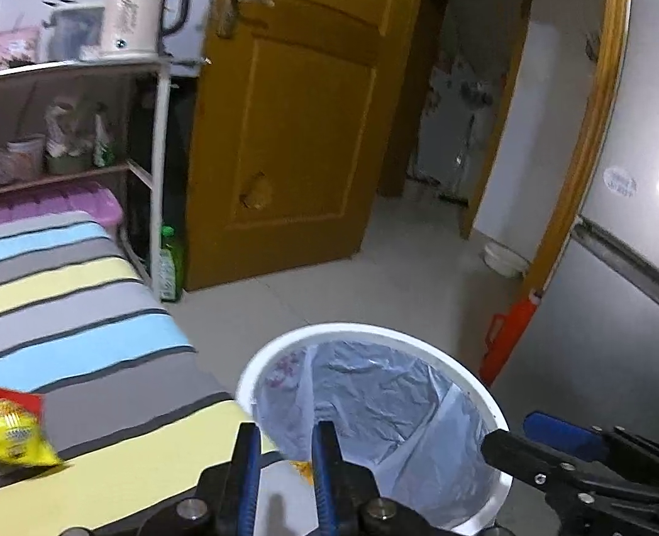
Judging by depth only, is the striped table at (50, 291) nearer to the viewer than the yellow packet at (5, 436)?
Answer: no
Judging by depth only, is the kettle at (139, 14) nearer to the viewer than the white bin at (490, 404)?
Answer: no
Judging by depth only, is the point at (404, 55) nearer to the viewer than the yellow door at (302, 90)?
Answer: no
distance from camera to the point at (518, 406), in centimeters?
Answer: 61.9 cm
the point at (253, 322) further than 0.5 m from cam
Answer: yes
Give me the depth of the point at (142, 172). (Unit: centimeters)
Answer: 96.2 cm
